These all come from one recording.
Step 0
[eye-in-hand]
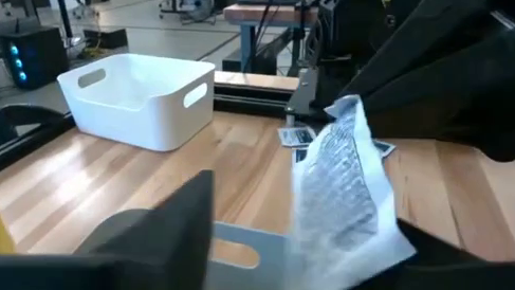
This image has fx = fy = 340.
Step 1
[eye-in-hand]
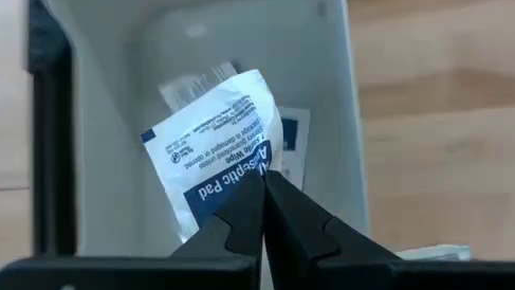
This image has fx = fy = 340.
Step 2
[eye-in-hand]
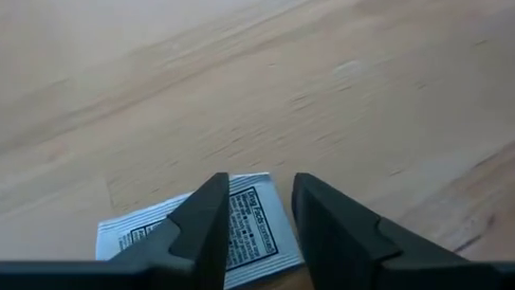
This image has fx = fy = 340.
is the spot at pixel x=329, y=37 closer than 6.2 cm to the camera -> No.
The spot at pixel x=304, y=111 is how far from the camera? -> Around 10.8 cm.
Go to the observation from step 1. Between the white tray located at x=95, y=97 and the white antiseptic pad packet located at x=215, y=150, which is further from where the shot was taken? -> The white tray.
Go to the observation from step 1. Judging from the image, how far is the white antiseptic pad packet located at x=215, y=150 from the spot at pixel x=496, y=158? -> Around 14.9 cm.
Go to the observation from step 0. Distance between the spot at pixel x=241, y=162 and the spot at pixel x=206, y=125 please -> Around 11.7 cm.
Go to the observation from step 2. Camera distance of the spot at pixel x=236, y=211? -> Around 10.0 cm.
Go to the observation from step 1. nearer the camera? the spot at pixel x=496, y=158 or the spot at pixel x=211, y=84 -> The spot at pixel x=496, y=158.
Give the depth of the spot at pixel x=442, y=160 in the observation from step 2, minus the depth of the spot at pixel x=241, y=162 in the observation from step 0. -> -32.2 cm.
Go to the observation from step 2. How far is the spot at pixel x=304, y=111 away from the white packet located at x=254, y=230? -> Around 3.9 cm.
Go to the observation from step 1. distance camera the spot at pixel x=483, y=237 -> Around 18.2 cm.
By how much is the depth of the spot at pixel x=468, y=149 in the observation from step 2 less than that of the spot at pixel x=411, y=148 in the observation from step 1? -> 9.1 cm.
